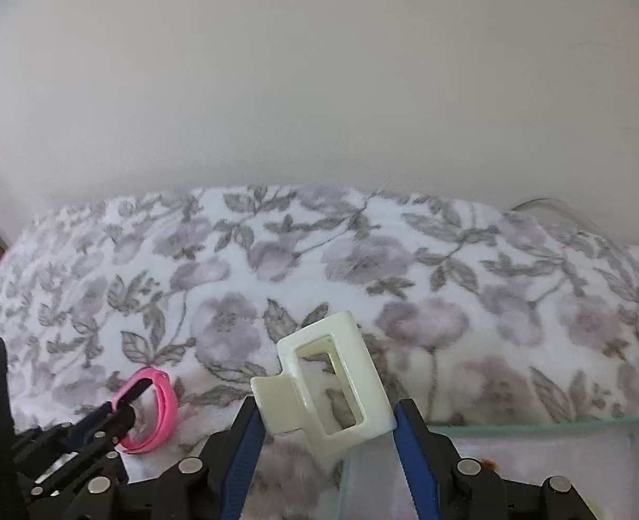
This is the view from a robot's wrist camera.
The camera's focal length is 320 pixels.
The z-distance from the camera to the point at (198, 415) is 0.202 m.
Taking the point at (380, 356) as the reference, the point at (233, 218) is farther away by 0.140 m.
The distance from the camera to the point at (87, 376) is 0.237 m.
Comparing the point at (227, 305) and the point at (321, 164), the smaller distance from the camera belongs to the point at (227, 305).
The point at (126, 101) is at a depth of 0.359 m.
